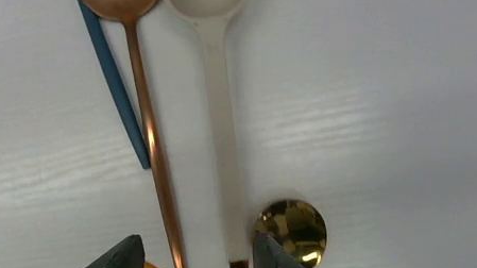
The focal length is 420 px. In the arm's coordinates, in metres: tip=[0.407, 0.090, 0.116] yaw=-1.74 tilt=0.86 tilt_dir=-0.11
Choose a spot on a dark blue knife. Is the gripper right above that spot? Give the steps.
Dark blue knife: pixel (111, 70)
Going straight down, the gripper lands at: (214, 221)
Offset right in the image ≈ -0.055 m
Offset up in the image ≈ 0.083 m
Image right, in the arm's axes = (cos(yaw), sin(yaw)) = (cos(-1.74), sin(-1.74)) = (-0.168, -0.986)
Image up, in the arm's axes = (-sin(yaw), cos(yaw)) = (0.986, -0.168)
Move = offset right × image right + offset up × image up = -0.055 × (-0.168, -0.986) + 0.083 × (0.986, -0.168) = (0.091, 0.040) m
Target = tip + move = (0.407, 0.090) + (0.091, 0.040) = (0.498, 0.130) m
Distance to move = √(0.091² + 0.040²) = 0.099 m
Lined up (within 0.02 m)? 0.099 ≥ 0.02, so no
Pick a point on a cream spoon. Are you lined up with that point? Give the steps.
Cream spoon: pixel (215, 60)
Going straight down, the gripper lands at: (214, 221)
Offset right in the image ≈ 0.003 m
Offset up in the image ≈ 0.083 m
Image right, in the arm's axes = (cos(yaw), sin(yaw)) = (cos(-1.74), sin(-1.74)) = (-0.168, -0.986)
Image up, in the arm's axes = (-sin(yaw), cos(yaw)) = (0.986, -0.168)
Move = offset right × image right + offset up × image up = 0.003 × (-0.168, -0.986) + 0.083 × (0.986, -0.168) = (0.081, -0.017) m
Target = tip + move = (0.407, 0.090) + (0.081, -0.017) = (0.488, 0.073) m
Distance to move = √(0.081² + (-0.017)²) = 0.083 m
Lined up (within 0.02 m)? 0.083 ≥ 0.02, so no
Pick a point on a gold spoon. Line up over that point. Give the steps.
Gold spoon: pixel (293, 232)
Going straight down, the gripper lands at: (214, 221)
Offset right in the image ≈ 0.042 m
Offset up in the image ≈ -0.005 m
Image right, in the arm's axes = (cos(yaw), sin(yaw)) = (cos(-1.74), sin(-1.74)) = (-0.168, -0.986)
Image up, in the arm's axes = (-sin(yaw), cos(yaw)) = (0.986, -0.168)
Move = offset right × image right + offset up × image up = 0.042 × (-0.168, -0.986) + (-0.005) × (0.986, -0.168) = (-0.012, -0.041) m
Target = tip + move = (0.407, 0.090) + (-0.012, -0.041) = (0.395, 0.049) m
Distance to move = √((-0.012)² + (-0.041)²) = 0.043 m
Lined up already (within 0.02 m)? 0.043 ≥ 0.02, so no
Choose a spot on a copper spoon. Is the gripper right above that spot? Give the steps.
Copper spoon: pixel (135, 47)
Going straight down, the gripper lands at: (214, 221)
Offset right in the image ≈ -0.040 m
Offset up in the image ≈ 0.095 m
Image right, in the arm's axes = (cos(yaw), sin(yaw)) = (cos(-1.74), sin(-1.74)) = (-0.168, -0.986)
Image up, in the arm's axes = (-sin(yaw), cos(yaw)) = (0.986, -0.168)
Move = offset right × image right + offset up × image up = -0.040 × (-0.168, -0.986) + 0.095 × (0.986, -0.168) = (0.100, 0.023) m
Target = tip + move = (0.407, 0.090) + (0.100, 0.023) = (0.507, 0.113) m
Distance to move = √(0.100² + 0.023²) = 0.103 m
Lined up (within 0.02 m)? 0.103 ≥ 0.02, so no
